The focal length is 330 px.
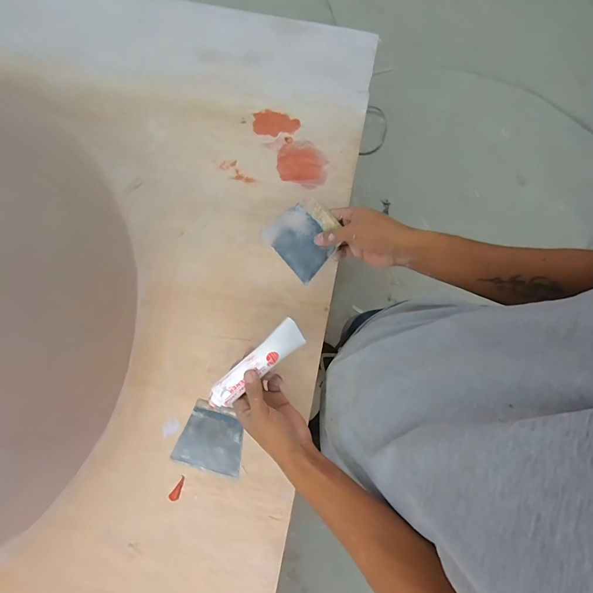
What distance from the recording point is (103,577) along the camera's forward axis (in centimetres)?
50.3

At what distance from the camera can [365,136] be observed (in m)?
1.54

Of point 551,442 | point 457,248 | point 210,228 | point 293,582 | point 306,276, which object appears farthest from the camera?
point 293,582

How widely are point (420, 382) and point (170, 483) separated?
432 millimetres

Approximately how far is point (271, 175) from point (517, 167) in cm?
139.6

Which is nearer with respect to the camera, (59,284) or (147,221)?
(59,284)

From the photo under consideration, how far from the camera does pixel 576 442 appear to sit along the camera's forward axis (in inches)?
6.92

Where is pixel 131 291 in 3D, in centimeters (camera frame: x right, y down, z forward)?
(-29.9, -0.9, 60.7)

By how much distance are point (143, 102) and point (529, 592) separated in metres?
0.82

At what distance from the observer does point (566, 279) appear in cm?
37.7

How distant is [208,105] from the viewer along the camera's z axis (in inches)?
25.60

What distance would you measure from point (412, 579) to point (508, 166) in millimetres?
1665

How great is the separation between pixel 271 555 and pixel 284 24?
3.173 feet

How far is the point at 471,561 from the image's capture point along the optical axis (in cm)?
22.2

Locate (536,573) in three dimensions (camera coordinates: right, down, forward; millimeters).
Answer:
(126, 146, 176)

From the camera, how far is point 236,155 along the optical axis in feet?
2.06

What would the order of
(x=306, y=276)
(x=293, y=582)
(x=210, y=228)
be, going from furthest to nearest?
(x=293, y=582) > (x=210, y=228) > (x=306, y=276)

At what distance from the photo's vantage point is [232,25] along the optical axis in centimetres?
65.8

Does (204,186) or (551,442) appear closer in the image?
(551,442)

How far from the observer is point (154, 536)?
515 millimetres

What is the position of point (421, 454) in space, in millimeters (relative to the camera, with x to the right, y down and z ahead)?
(108, 137, 291)

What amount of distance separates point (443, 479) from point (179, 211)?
22.14 inches

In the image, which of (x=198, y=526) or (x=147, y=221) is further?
(x=147, y=221)
